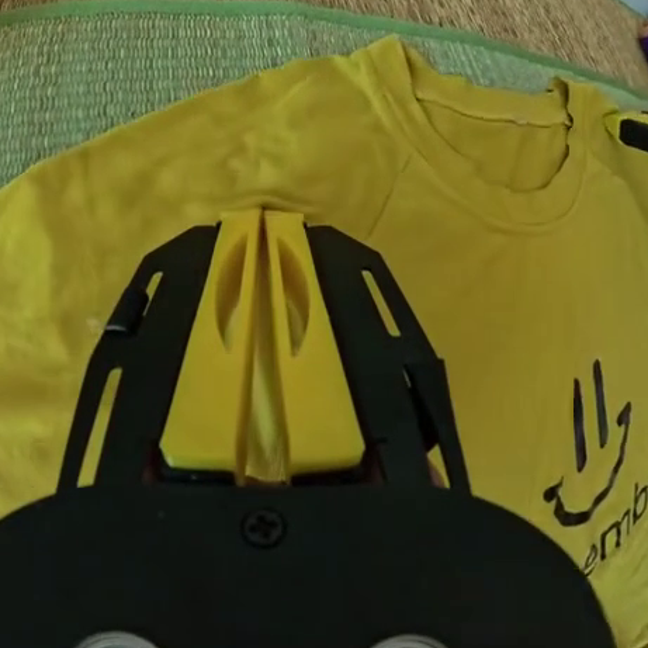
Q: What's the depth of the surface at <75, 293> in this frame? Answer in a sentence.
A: From the lens, the surface at <75, 293> is about 136 millimeters away.
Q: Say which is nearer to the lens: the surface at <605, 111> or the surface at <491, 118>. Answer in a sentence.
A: The surface at <605, 111> and the surface at <491, 118> differ in depth, and the closer of them is the surface at <491, 118>.
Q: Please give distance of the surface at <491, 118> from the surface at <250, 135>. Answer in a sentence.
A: The distance of the surface at <491, 118> from the surface at <250, 135> is about 168 millimeters.
